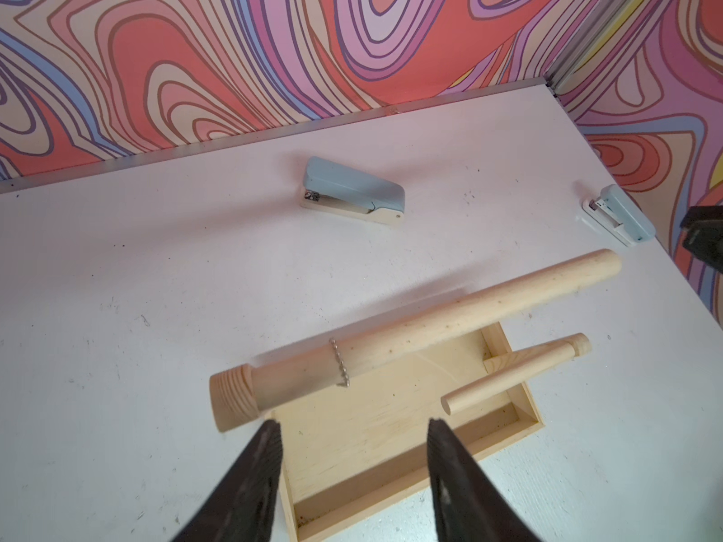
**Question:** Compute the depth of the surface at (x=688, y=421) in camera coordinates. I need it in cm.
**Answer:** 45 cm

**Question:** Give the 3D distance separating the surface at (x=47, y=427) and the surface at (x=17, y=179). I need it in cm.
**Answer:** 31 cm

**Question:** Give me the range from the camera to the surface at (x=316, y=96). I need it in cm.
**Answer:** 49 cm

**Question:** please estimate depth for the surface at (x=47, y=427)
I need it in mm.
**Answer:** 301 mm

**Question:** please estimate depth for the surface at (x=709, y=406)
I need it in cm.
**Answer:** 46 cm

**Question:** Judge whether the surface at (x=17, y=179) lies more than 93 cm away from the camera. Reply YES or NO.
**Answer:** NO

